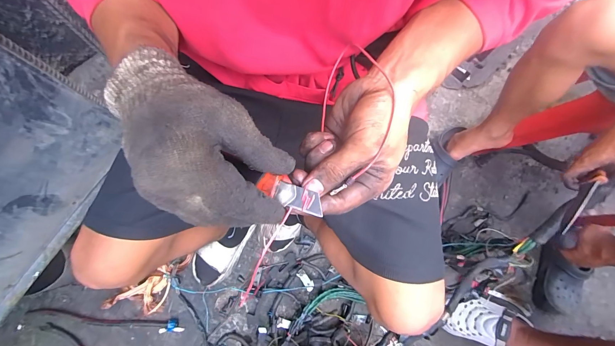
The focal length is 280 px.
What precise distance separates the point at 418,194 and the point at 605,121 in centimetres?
49.7

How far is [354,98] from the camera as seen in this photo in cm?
25.1

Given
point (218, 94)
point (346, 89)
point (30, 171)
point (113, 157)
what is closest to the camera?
point (218, 94)

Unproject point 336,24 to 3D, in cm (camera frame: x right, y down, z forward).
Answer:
(2.9, -14.9, 28.8)

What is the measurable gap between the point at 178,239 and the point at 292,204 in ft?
1.044

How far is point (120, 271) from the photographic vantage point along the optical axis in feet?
1.200

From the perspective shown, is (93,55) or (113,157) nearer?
(113,157)

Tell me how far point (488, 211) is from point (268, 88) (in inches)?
32.86

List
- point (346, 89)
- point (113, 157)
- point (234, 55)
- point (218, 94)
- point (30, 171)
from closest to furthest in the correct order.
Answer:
1. point (218, 94)
2. point (346, 89)
3. point (234, 55)
4. point (30, 171)
5. point (113, 157)

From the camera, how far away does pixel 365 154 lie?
214 mm

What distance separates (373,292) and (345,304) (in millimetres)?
461

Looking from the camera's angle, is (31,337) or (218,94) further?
(31,337)

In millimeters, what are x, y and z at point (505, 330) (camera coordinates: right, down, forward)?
(500, 398, 729)

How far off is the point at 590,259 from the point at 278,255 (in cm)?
82.4

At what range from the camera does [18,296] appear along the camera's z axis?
550 millimetres

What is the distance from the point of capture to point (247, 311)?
30.77 inches

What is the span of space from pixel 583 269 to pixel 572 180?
1.379 feet

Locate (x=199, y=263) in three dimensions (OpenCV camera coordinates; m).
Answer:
(-0.297, 0.248, 0.771)

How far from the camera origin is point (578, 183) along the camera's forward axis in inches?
21.62

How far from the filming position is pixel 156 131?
0.181m

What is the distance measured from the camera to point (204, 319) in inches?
30.16

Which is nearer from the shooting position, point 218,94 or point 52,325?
point 218,94

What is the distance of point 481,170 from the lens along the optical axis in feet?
3.029
